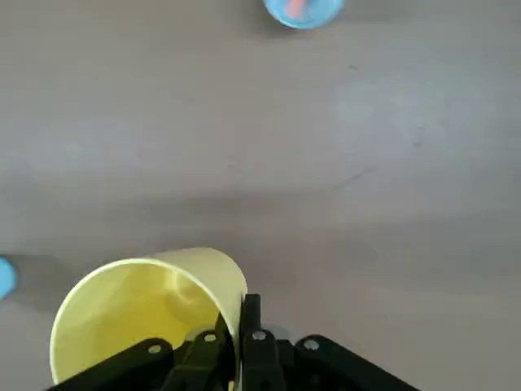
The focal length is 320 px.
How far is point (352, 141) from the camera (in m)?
0.33
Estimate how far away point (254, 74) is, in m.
0.33
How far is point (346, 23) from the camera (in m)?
0.31
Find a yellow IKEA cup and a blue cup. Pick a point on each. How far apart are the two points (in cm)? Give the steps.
Yellow IKEA cup: pixel (167, 295), depth ≈ 19.6 cm
Blue cup: pixel (319, 12), depth ≈ 30.7 cm
Offset in the image plane ≈ 26.8 cm
Depth offset = 30.7 - 19.6 = 11.1 cm
Distance = √(offset in the image plane² + depth offset²) = √(26.8² + 11.1²) = 29.0 cm
